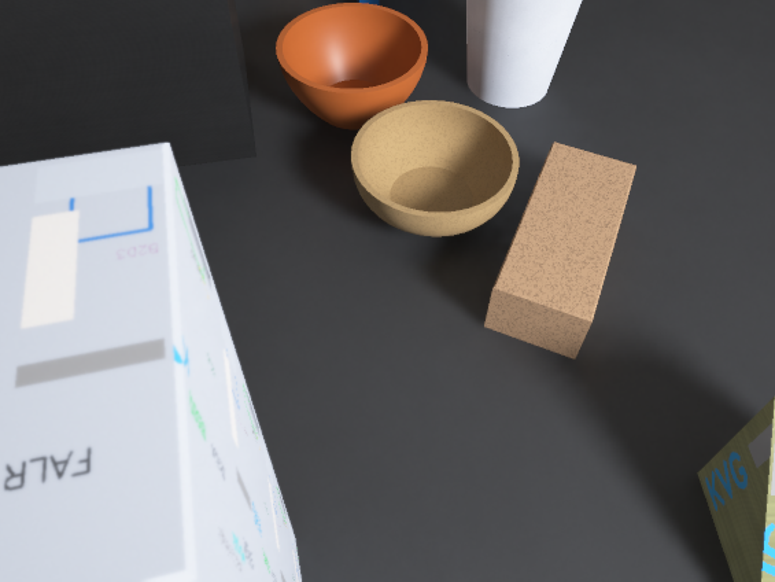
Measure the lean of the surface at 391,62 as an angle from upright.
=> 30°.
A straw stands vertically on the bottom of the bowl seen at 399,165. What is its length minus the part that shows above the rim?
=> 3.0cm.
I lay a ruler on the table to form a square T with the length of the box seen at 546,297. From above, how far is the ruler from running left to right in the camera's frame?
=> 22°.
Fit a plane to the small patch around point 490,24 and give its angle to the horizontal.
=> 84°.
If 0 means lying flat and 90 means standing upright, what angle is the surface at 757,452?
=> 90°.
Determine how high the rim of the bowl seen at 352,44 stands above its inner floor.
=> 3.9cm.
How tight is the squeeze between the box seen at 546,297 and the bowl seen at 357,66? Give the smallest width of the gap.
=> 8.1cm.
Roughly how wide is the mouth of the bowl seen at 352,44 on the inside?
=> 7.7cm.
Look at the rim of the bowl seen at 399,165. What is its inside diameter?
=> 7.7cm.
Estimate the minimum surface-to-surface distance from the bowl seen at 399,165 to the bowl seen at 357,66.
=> 0.7cm.
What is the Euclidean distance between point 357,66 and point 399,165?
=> 8.7cm.
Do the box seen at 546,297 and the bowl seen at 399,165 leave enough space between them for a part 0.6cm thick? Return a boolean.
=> True
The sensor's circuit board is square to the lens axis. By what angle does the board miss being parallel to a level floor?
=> 35°.
